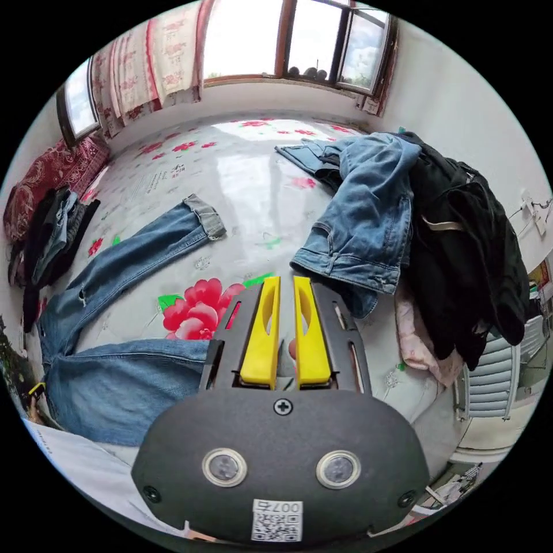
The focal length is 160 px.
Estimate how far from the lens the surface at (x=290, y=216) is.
Approx. 41.7 cm
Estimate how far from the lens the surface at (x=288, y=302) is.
Approx. 31.3 cm
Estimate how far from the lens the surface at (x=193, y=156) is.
Approx. 59.5 cm
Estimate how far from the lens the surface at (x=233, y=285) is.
Approx. 32.5 cm
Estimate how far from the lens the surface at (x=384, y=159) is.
Approx. 23.2 cm
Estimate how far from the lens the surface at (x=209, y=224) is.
Approx. 38.5 cm
